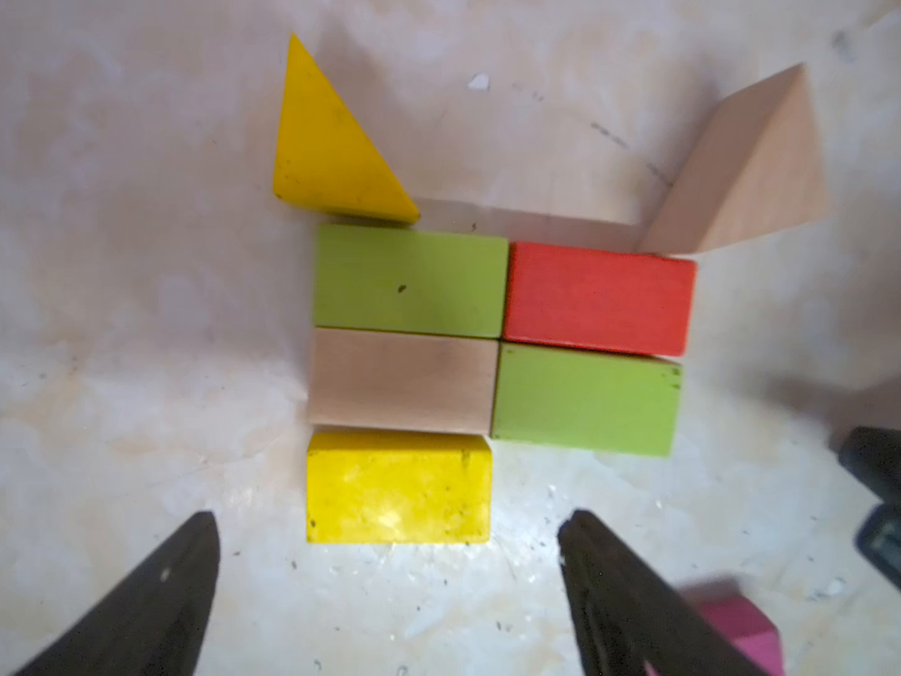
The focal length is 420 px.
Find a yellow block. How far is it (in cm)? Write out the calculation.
Pixel: (396, 485)
Endpoints: (307, 487), (491, 487)
Span in pixels = 491 - 307 = 184 px
Real span: about 6.0 cm
Distance from the camera = focal length * real span / span in pixels = 420 * 6.0 / 184 = 13.7 cm
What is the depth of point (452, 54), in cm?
14.0
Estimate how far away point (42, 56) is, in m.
0.136
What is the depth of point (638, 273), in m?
0.132
